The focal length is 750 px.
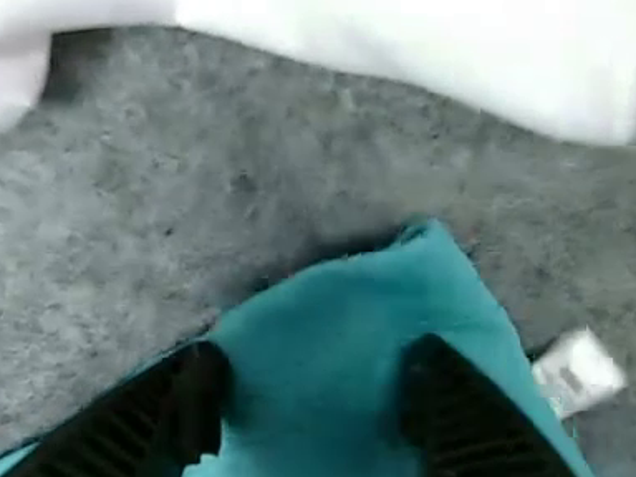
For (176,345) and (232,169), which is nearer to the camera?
(232,169)

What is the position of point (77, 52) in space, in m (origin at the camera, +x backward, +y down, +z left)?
(-0.101, -0.025, 0.033)

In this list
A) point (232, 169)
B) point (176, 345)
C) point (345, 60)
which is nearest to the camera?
point (345, 60)

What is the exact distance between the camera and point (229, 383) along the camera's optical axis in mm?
126

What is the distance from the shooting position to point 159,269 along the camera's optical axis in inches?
4.81

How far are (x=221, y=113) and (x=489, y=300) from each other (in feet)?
0.171

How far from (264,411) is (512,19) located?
77mm

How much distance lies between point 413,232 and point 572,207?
2.3 centimetres

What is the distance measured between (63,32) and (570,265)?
0.276 ft

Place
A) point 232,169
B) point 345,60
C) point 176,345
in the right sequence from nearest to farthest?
point 345,60
point 232,169
point 176,345

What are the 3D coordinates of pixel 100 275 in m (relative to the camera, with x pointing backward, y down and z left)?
(-0.123, 0.006, 0.036)

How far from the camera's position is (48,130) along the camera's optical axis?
0.351ft

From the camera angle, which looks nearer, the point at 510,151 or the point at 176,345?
the point at 510,151

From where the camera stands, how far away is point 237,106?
0.106m

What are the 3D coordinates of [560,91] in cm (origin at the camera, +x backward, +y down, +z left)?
(-8.2, -1.5, -2.5)

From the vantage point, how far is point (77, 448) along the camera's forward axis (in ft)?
0.324

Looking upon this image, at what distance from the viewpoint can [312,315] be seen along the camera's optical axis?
12.1 centimetres

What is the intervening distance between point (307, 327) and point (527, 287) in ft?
0.118

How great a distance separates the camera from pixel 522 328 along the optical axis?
5.09 inches

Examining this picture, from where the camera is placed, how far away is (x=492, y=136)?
110 mm

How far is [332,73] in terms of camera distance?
10.3 cm
